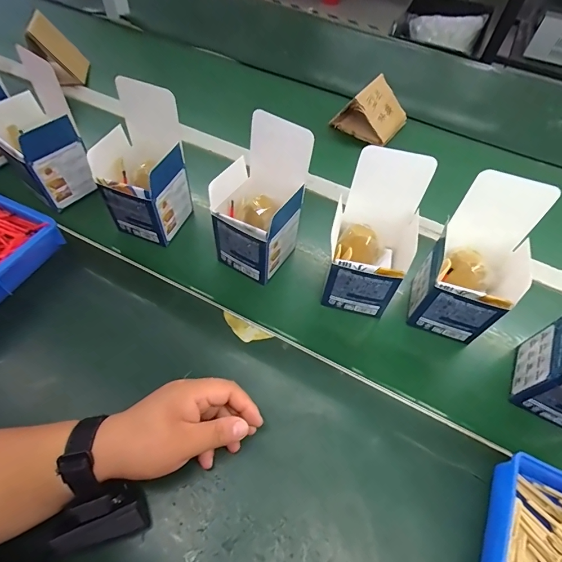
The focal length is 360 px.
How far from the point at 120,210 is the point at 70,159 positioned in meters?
0.101

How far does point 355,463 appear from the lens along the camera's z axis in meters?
0.371

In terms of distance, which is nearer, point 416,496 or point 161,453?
point 161,453

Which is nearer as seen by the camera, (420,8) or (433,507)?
(433,507)

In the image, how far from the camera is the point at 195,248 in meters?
0.560

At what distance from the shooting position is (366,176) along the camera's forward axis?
39.9 centimetres

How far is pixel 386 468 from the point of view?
14.44 inches

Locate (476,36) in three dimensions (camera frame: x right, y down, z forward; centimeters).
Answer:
(117.6, -147.1, 216.5)

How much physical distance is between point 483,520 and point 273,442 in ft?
0.697

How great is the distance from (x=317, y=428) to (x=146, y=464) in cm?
17.9

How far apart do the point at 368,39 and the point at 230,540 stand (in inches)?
41.67

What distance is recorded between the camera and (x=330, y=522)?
1.122ft

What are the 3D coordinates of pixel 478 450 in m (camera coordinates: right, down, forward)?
(0.215, 0.183, 0.390)

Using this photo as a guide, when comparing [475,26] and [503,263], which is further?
[475,26]

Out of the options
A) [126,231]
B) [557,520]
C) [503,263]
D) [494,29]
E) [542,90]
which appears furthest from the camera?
[494,29]

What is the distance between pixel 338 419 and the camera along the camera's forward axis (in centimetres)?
39.9

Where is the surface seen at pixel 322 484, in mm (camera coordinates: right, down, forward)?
(42, 204, 361)

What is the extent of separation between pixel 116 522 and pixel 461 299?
39.3 cm

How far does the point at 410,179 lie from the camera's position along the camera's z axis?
1.279ft

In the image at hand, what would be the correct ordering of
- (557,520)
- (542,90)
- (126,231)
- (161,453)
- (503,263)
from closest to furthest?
(161,453), (557,520), (503,263), (126,231), (542,90)

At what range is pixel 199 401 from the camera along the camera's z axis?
32.7cm

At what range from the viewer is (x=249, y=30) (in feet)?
2.794

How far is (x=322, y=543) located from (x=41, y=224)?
1.564ft
